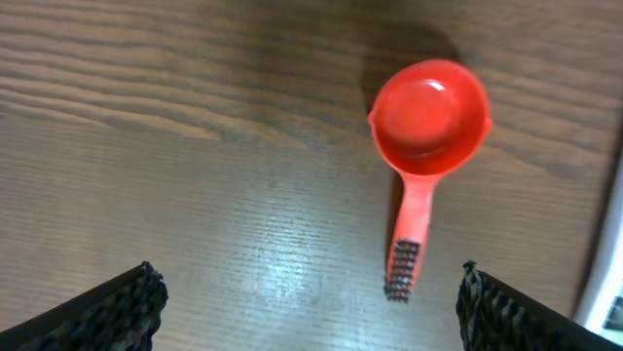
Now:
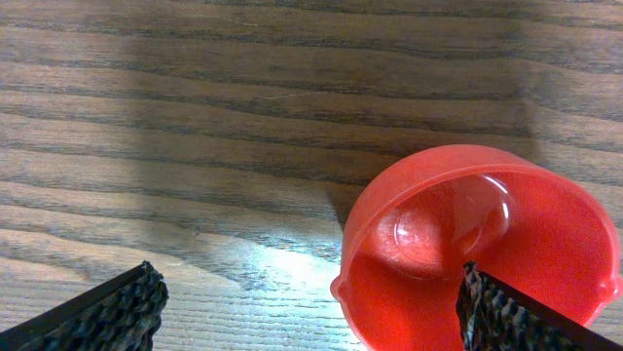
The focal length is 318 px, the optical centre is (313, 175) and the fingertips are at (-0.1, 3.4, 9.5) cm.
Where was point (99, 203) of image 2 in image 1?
[238, 93]
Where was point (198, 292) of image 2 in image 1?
[285, 151]
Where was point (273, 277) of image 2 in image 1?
[330, 143]
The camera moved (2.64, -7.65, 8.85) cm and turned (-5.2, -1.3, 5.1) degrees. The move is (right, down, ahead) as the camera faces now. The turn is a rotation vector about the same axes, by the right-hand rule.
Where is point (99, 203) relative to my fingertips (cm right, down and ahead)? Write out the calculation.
Same point in image 1: (238, 93)
Lens distortion: small
Corrected for the turn = (238, 93) rotated by (5.2, 1.3, -5.1) degrees = (235, 69)
Shift in x = 235 - 99 = 136 px
Pixels from centre = 235 - 313 = -78 px
Depth = (focal length · move right - pixels from centre · move ahead) / shift = (318 · 2.64 - (-78) · 8.85) / 136 = (839.52 - (-690.3)) / 136 = 1529.82 / 136 = 11.2 cm
Right of the camera = (x - centre x) · depth / focal length = (99 - 313) · 11.2 / 318 = -7.5 cm
Down from the camera = (y - centre y) · depth / focal length = (203 - 175) · 11.2 / 318 = 1.0 cm
From the fingertips = (right, down, depth) - fingertips = (-7.5, 1.0, 11.2) - (-0.1, 3.4, 9.5) = (-7.4, -2.4, 1.7) cm
Between the fingers? no
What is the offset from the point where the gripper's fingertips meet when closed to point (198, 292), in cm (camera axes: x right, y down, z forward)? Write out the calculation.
Same point in image 1: (285, 151)
Lens distortion: small
Corrected for the turn = (285, 151) rotated by (5.2, 1.3, -5.1) degrees = (289, 124)
Shift in y = 124 - 292 = -168 px
Pixels from centre = 124 - 175 = -51 px
Depth = (focal length · move down - pixels from centre · move ahead) / shift = (318 · (-7.65) - (-51) · 8.85) / (-168) = (-2432.7 - (-451.35)) / (-168) = -1981.35 / (-168) = 11.8 cm
Right of the camera = (x - centre x) · depth / focal length = (198 - 313) · 11.8 / 318 = -4.3 cm
Down from the camera = (y - centre y) · depth / focal length = (292 - 175) · 11.8 / 318 = 4.3 cm
From the fingertips = (right, down, depth) - fingertips = (-4.3, 4.3, 11.8) - (-0.1, 3.4, 9.5) = (-4.2, 0.9, 2.3) cm
Between the fingers? no
